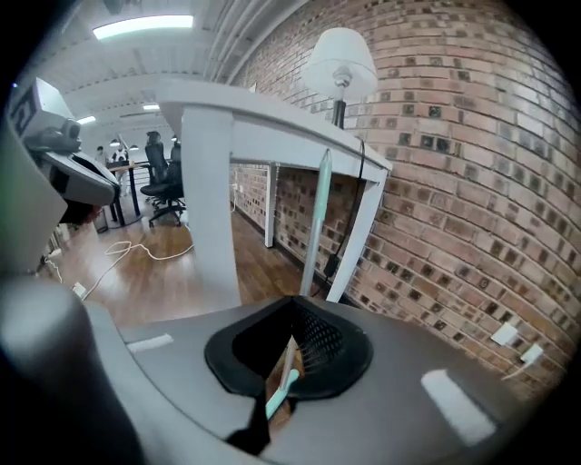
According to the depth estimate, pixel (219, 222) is 6.1 inches from the camera.
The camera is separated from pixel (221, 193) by 5.7 inches.
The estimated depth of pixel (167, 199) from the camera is 52.9 inches.
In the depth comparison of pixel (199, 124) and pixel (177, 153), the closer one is pixel (199, 124).
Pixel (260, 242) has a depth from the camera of 51.2 inches.
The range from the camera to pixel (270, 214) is 42.9 inches.
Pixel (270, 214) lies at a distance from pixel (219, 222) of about 37.2 inches.
